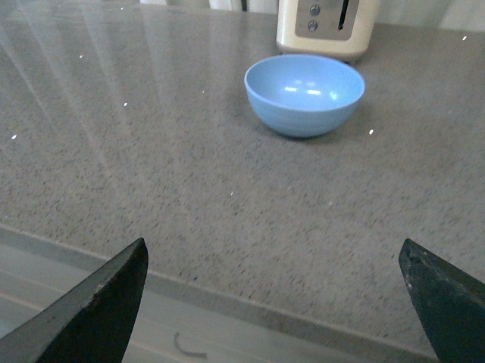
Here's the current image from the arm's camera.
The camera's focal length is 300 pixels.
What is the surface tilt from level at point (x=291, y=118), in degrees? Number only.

72

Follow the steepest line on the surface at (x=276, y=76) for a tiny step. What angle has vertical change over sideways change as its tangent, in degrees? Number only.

68

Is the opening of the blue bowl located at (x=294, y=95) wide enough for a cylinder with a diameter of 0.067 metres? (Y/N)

Y

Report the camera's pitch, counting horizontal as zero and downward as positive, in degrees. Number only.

44

